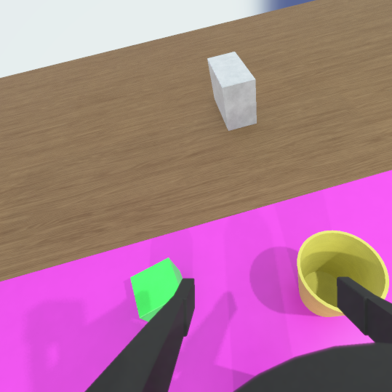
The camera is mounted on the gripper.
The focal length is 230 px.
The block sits 6.7 inches from the gripper's fingertips.
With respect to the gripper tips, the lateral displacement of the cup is 4.2 inches to the right.
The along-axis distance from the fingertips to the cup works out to 5.2 inches.
